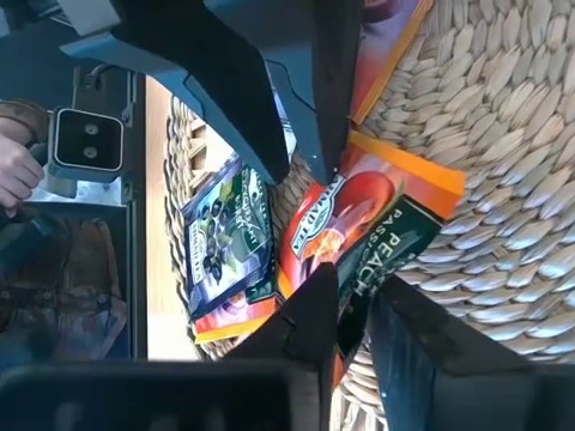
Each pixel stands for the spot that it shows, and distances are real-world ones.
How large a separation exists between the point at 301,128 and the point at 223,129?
1.24 inches

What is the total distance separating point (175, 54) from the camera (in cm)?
11.8

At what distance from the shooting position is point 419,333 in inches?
2.82

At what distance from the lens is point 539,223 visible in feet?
0.289

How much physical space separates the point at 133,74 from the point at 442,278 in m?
0.310

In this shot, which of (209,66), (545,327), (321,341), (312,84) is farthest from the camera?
(209,66)

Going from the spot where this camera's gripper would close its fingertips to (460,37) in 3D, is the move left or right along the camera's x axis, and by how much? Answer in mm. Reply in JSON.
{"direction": "right", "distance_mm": 30}

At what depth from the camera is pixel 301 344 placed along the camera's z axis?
6.1cm

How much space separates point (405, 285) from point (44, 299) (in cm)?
62.7

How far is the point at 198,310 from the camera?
201mm

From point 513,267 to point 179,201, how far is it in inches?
7.49

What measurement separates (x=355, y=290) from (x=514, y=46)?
0.076 m

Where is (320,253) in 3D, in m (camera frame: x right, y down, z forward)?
(0.011, 0.012, 0.127)

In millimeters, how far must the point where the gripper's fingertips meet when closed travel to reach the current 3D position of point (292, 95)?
55

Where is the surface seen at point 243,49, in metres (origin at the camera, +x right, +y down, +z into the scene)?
(-0.015, -0.059, 0.140)

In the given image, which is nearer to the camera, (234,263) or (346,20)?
(346,20)

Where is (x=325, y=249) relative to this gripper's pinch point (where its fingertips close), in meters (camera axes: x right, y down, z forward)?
(-0.007, -0.007, 0.017)

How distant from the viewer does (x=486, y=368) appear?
0.052 meters

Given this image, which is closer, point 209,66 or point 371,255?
point 371,255

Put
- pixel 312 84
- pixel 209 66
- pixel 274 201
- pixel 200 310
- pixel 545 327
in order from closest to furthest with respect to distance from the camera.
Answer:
pixel 545 327, pixel 312 84, pixel 209 66, pixel 274 201, pixel 200 310

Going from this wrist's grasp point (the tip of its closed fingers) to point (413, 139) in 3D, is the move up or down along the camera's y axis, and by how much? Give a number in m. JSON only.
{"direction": "up", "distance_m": 0.041}

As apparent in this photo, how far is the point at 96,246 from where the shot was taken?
0.620 metres

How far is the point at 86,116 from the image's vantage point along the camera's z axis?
29.3cm

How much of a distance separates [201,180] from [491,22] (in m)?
0.159

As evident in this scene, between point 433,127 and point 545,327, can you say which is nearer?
point 545,327

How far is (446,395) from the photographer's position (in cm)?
6.1

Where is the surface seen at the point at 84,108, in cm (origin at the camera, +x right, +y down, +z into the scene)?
(-15.3, -8.1, 30.5)
